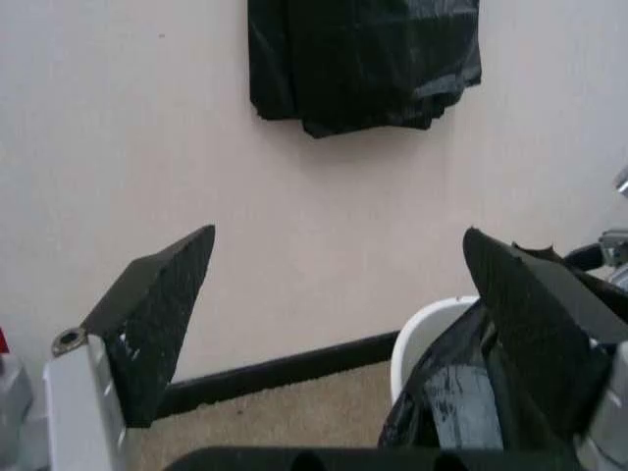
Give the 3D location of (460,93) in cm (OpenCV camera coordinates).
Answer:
(23.4, -17.5, 51.0)

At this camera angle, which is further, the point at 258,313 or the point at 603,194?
the point at 603,194

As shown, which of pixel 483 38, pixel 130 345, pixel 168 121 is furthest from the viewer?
pixel 483 38

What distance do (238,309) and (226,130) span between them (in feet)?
0.79

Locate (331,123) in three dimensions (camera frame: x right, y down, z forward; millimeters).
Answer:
(25, -130, 476)

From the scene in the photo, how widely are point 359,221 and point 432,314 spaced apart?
9.36 inches

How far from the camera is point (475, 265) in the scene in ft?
0.39

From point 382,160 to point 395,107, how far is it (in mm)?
94

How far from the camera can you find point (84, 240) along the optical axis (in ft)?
1.54

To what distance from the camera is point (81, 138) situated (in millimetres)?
430

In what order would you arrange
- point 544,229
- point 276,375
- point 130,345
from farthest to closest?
point 544,229 > point 276,375 > point 130,345

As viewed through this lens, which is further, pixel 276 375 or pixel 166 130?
pixel 276 375

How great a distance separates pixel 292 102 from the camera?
46.7 centimetres

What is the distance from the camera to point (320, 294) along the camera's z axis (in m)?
0.62

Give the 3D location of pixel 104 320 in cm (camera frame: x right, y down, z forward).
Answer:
(-5.2, 1.5, 7.8)

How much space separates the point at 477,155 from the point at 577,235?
1.217ft

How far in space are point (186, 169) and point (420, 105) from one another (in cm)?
36.7

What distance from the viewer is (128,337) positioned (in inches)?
3.07

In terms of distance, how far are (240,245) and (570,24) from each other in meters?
0.67

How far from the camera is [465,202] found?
649 millimetres

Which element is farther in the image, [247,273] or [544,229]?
[544,229]

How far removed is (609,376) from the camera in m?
0.07

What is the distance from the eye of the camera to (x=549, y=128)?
0.65 meters
